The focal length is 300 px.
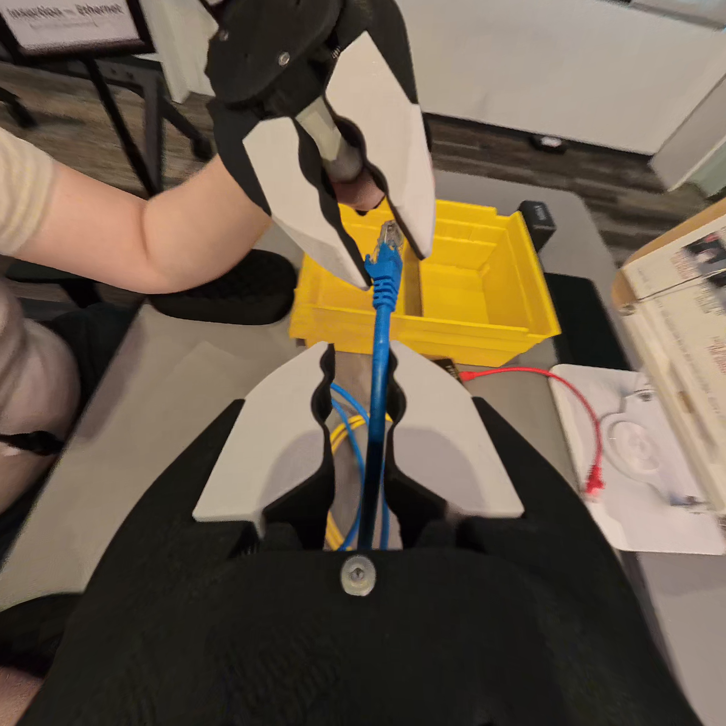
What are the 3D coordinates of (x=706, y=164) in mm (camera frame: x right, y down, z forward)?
(2754, -1588, 2439)

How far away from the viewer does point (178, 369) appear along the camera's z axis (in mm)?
358

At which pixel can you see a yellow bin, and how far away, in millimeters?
(491, 314), 452 millimeters

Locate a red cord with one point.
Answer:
[585,404]

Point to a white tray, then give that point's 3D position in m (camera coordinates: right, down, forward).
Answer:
(648,511), at (0.326, 0.169, 0.348)

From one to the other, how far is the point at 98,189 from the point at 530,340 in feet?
1.535

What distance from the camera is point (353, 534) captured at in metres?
0.291

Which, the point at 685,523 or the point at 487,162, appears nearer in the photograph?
the point at 685,523

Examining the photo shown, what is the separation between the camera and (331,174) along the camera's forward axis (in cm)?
17.3

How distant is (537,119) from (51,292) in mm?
3293

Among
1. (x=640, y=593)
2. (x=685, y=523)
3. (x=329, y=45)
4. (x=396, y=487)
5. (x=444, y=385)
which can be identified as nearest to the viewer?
(x=396, y=487)

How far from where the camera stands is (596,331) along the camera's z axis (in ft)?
1.580

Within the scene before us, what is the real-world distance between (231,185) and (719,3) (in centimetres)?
350.8

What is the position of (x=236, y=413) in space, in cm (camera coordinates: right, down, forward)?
(-3.7, 1.5, 9.0)

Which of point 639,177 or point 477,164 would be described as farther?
point 639,177

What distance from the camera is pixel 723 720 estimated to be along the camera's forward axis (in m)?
0.269

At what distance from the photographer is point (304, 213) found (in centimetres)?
12.7

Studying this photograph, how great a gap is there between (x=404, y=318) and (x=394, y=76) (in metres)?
0.210

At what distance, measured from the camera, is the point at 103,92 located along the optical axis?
25.97 inches

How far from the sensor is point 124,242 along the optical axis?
30.4cm
